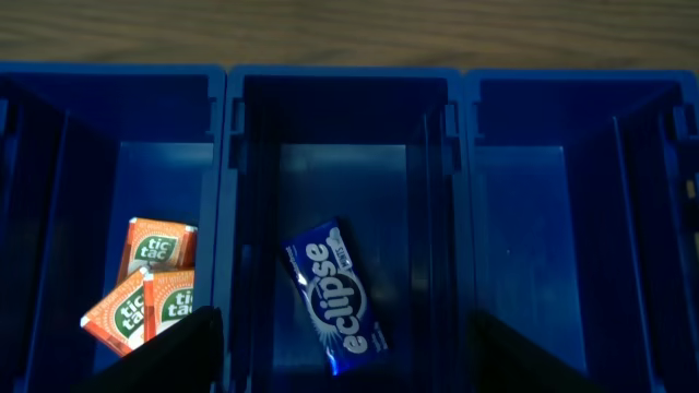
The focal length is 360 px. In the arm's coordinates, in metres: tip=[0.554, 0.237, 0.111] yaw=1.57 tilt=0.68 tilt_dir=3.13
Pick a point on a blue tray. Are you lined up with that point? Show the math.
Blue tray: pixel (113, 134)
Where the gripper would land if lowered straight down: (347, 289)
Gap right in the image ≈ -0.139 m
Gap up in the image ≈ 0.083 m
Image right, in the arm's axes = (cos(yaw), sin(yaw)) = (cos(1.57), sin(1.57)) = (0.001, 1.000)
Image up, in the arm's axes = (-sin(yaw), cos(yaw)) = (-1.000, 0.001)
Move = gap right × image right + gap up × image up = -0.139 × (0.001, 1.000) + 0.083 × (-1.000, 0.001) = (-0.083, -0.139) m
New position = tip + move = (0.554, 0.237) + (-0.083, -0.139) = (0.471, 0.098) m
Length of the move = √((-0.083)² + (-0.139)²) = 0.162 m
Lined up (within 0.02 m)? 0.162 ≥ 0.02, so no
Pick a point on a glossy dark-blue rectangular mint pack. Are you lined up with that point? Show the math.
Glossy dark-blue rectangular mint pack: pixel (317, 254)
Where the gripper would land if lowered straight down: (347, 289)
Gap right in the image ≈ -0.017 m
Gap up in the image ≈ 0.017 m
Image right, in the arm's axes = (cos(yaw), sin(yaw)) = (cos(1.57), sin(1.57)) = (0.001, 1.000)
Image up, in the arm's axes = (-sin(yaw), cos(yaw)) = (-1.000, 0.001)
Move = gap right × image right + gap up × image up = -0.017 × (0.001, 1.000) + 0.017 × (-1.000, 0.001) = (-0.017, -0.017) m
New position = tip + move = (0.554, 0.237) + (-0.017, -0.017) = (0.537, 0.220) m
Length of the move = √((-0.017)² + (-0.017)²) = 0.024 m
Lined up (within 0.02 m)? 0.024 ≥ 0.02, so no
